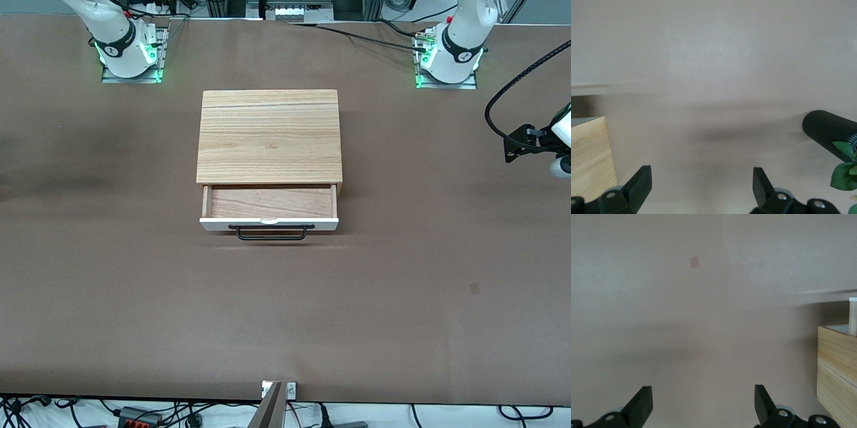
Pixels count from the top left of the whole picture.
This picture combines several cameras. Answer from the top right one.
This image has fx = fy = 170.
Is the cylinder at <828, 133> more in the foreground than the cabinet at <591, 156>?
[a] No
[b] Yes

b

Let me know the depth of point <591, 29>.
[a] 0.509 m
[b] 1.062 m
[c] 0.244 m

a

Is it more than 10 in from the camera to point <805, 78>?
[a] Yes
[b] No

a

